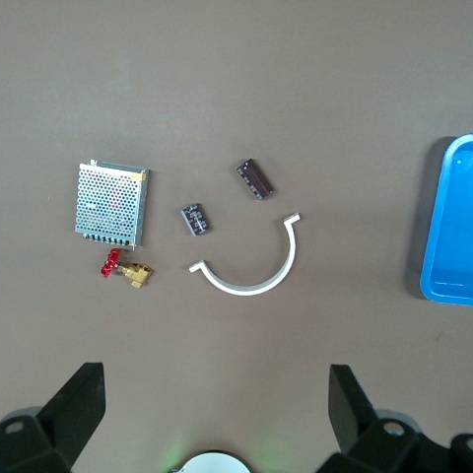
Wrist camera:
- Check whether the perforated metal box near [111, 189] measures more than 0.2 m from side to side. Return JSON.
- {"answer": false}
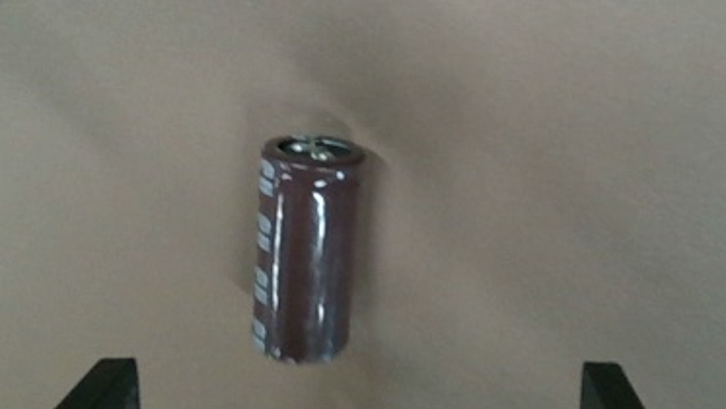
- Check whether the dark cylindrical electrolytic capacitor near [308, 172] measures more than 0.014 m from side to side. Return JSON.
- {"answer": true}
